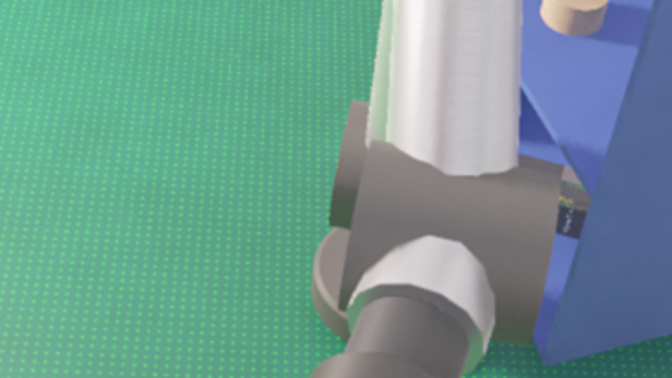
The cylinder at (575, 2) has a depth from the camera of 46.1 in.
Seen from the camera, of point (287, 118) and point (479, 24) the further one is point (287, 118).
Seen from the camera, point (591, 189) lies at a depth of 42.0 in.
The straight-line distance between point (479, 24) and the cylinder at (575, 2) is 14.7 in.
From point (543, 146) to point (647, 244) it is 10.5 in.
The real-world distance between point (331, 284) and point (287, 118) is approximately 9.2 in.
